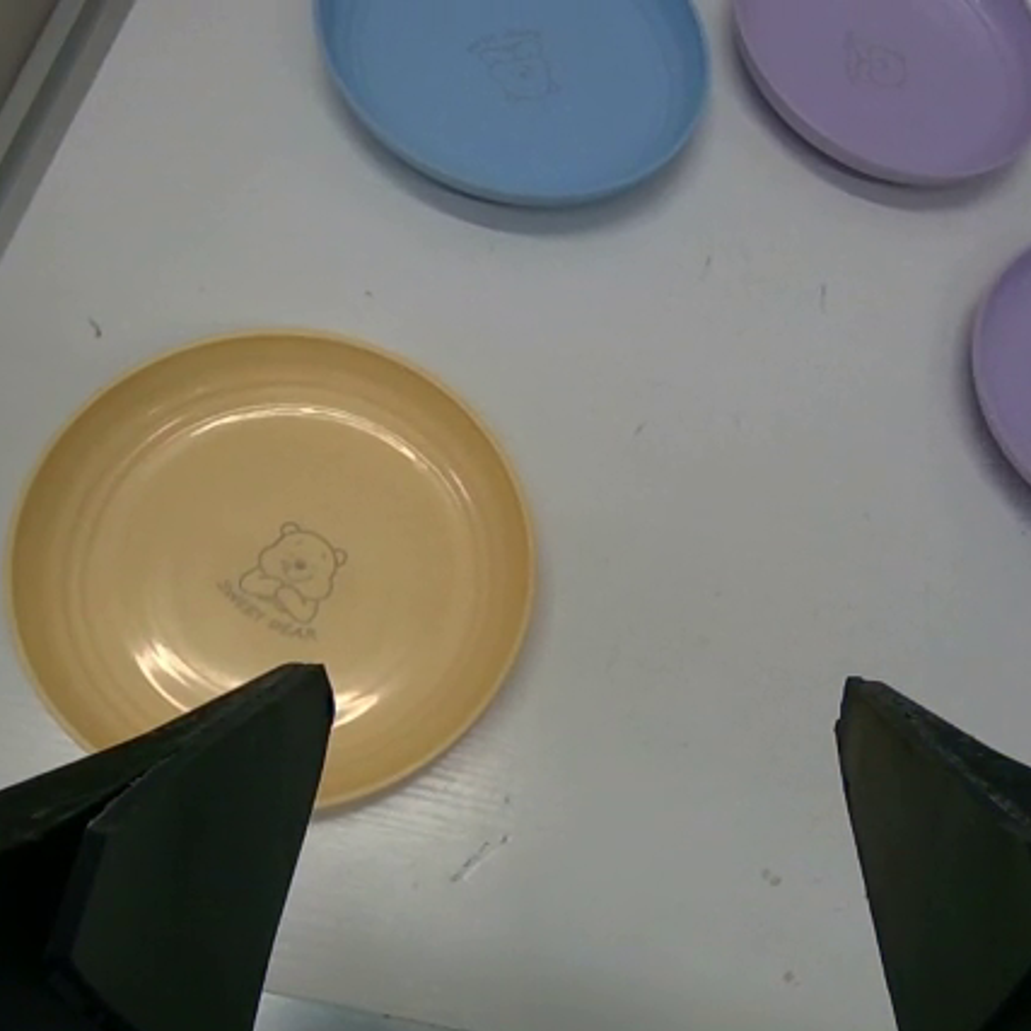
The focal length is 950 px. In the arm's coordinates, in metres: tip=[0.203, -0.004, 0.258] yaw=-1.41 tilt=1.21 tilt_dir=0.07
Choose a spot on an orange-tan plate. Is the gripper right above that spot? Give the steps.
Orange-tan plate: pixel (274, 496)
Where the gripper would land: (453, 817)
Gap right in the image ≈ -0.083 m
Gap up in the image ≈ 0.128 m
Image right, in the arm's axes = (cos(yaw), sin(yaw)) = (cos(-1.41), sin(-1.41)) = (0.160, -0.987)
Image up, in the arm's axes = (-sin(yaw), cos(yaw)) = (0.987, 0.160)
Move = gap right * image right + gap up * image up = -0.083 * (0.160, -0.987) + 0.128 * (0.987, 0.160) = (0.113, 0.102) m
Goal = tip + move = (0.203, -0.004) + (0.113, 0.102) = (0.316, 0.098) m
Length of the move = sqrt(0.113^2 + 0.102^2) = 0.152 m
Lined up (within 0.02 m)? 0.152 >= 0.02, so no
